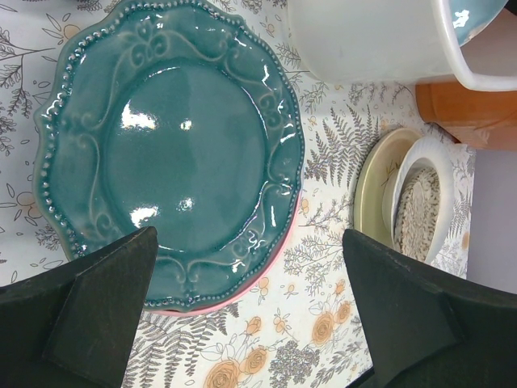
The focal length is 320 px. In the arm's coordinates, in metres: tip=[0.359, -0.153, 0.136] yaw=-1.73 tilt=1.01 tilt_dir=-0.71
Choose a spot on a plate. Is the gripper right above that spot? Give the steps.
Plate: at (182, 143)
Going straight down, the gripper lands at: (169, 215)
Error right in the image ≈ 0.008 m
Error up in the image ≈ 0.049 m
Image right, in the arm's axes = (cos(yaw), sin(yaw)) = (cos(-1.73), sin(-1.73)) = (-0.159, -0.987)
Image up, in the arm's axes = (-sin(yaw), cos(yaw)) = (0.987, -0.159)
Move = error right · image right + error up · image up = 0.008 · (-0.159, -0.987) + 0.049 · (0.987, -0.159) = (0.047, -0.016) m
Target = tip + move = (0.359, -0.153) + (0.047, -0.016) = (0.406, -0.169) m
Distance to move = √(0.047² + (-0.016)²) = 0.050 m
Lined up (within 0.02 m)? 0.050 ≥ 0.02, so no
